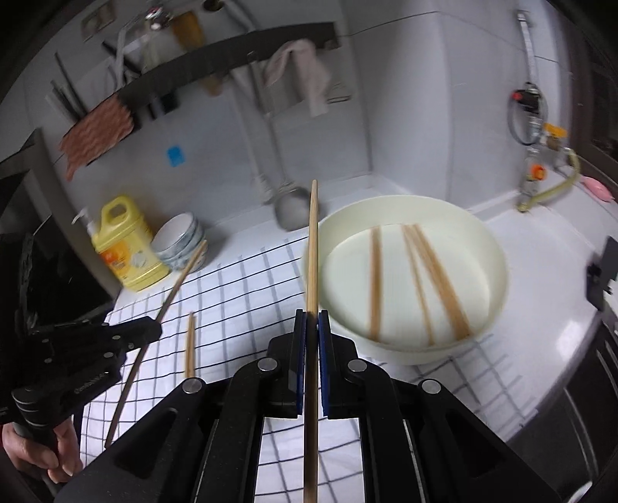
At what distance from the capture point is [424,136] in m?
0.335

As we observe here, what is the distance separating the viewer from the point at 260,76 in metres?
0.320

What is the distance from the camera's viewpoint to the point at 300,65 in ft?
1.047

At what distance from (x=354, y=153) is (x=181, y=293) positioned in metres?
0.507

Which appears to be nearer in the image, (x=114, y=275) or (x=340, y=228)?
(x=340, y=228)

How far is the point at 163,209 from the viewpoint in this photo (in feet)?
1.533

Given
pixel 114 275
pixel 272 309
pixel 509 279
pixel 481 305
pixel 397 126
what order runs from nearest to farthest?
pixel 509 279 < pixel 481 305 < pixel 272 309 < pixel 397 126 < pixel 114 275

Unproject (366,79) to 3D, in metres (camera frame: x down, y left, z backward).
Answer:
(-0.405, -0.124, -0.398)

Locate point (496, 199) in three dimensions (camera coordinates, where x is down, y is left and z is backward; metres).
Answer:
(-0.145, -0.416, -0.396)

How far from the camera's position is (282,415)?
0.217ft

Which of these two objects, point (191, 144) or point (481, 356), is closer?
point (481, 356)

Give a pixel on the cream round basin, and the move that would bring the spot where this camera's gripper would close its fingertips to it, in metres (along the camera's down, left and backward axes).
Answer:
(498,271), offset (-0.026, -0.257, -0.120)

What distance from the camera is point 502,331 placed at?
242 mm

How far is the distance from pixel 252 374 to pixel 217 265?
16.26 inches

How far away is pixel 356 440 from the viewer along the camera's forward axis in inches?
7.94

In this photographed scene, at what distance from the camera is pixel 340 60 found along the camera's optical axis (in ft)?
1.222

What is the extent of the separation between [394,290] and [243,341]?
230 mm

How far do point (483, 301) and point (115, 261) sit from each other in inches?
27.26
